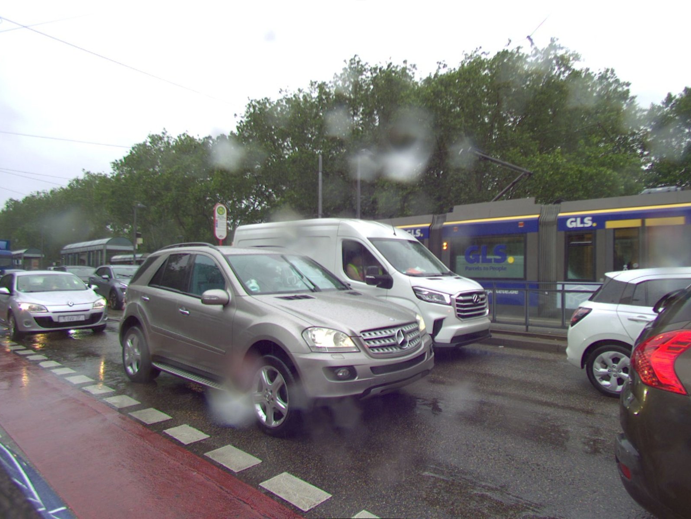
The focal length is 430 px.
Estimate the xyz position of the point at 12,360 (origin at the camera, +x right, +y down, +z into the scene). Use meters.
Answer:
(-5.47, 1.61, 7.33)

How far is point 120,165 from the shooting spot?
73.0 metres

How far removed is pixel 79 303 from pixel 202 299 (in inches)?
273

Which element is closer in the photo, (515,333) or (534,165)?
(515,333)

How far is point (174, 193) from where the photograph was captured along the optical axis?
172 ft

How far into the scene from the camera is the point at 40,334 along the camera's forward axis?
30.0 feet

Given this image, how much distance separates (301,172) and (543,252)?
3290cm

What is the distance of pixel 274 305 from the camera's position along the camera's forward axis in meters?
4.01

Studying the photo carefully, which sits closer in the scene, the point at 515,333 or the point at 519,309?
the point at 515,333

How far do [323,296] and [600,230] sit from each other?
871cm

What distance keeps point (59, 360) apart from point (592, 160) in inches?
1272

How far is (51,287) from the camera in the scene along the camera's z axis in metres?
11.0

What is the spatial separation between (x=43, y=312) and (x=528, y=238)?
453 inches

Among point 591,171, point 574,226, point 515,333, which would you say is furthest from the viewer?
point 591,171

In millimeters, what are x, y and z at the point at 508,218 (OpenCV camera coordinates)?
(4538, -1122, 11827)

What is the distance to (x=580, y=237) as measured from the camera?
10425 mm

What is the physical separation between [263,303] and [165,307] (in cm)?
165

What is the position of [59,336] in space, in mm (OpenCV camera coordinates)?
(-6138, 1607, 9540)

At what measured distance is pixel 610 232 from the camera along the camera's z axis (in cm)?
1198

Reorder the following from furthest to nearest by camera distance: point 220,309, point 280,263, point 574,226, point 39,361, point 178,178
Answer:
point 178,178
point 574,226
point 39,361
point 280,263
point 220,309

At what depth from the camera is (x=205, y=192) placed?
5126cm

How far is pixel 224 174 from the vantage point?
44.5 meters

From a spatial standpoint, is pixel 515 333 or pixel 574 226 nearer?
pixel 515 333
